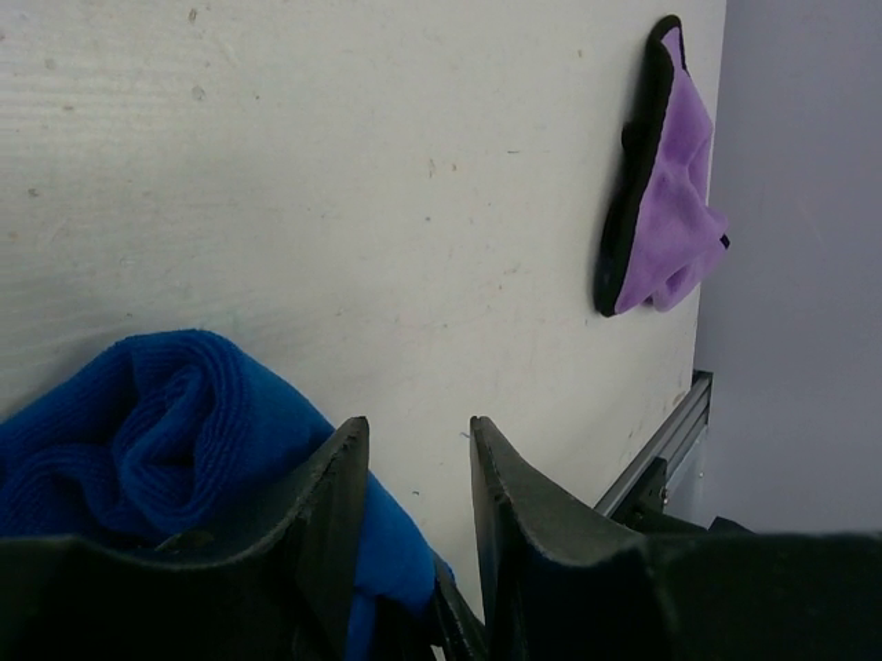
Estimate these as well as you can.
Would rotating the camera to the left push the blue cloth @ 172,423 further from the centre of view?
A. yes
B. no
B
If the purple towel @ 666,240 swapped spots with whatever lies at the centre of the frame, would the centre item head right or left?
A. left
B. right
B
